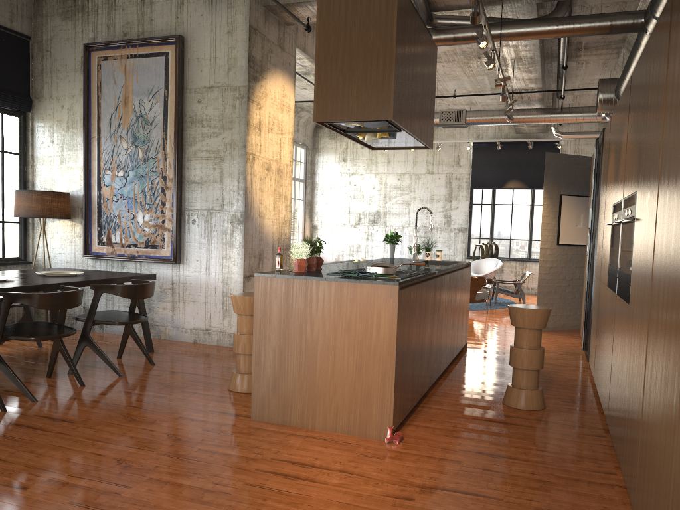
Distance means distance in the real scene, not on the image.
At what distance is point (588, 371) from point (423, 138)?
12.5ft

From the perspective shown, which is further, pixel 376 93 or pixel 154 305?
pixel 154 305

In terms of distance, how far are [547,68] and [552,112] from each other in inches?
36.9

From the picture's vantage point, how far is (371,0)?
454cm

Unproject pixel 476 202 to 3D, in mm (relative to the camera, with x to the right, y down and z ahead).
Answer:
(4143, -2159, 17868)

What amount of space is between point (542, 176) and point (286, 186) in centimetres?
1053

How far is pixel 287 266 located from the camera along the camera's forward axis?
9.27 metres

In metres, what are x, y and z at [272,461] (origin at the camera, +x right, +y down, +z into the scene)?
(-0.47, 1.32, 4.14)

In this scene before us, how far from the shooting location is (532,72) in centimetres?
1076

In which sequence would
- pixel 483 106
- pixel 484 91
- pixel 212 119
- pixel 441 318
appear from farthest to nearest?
pixel 483 106 > pixel 484 91 > pixel 212 119 > pixel 441 318

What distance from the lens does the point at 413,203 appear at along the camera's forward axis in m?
18.4

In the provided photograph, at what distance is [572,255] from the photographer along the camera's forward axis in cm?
1054

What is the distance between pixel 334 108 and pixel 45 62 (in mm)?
6379

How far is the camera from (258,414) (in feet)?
16.4

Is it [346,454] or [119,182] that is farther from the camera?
[119,182]

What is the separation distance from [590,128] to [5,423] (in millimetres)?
16230

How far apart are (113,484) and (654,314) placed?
333 centimetres

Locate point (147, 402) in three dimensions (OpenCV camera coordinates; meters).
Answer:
(-1.77, 1.18, 5.41)

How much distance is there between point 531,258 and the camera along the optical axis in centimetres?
1741

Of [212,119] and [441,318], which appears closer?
[441,318]

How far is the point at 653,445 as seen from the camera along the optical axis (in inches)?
116

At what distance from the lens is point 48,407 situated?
5.18m

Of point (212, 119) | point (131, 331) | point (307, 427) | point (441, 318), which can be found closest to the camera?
point (307, 427)
